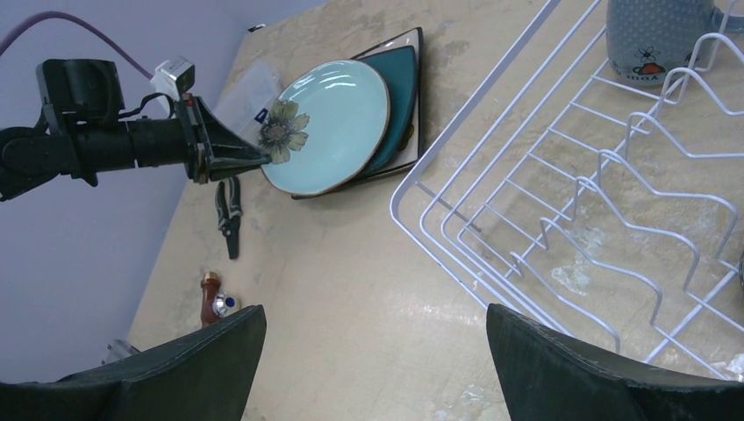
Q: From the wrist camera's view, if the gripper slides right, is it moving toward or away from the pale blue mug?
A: toward
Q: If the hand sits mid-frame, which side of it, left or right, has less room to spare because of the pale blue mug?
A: right
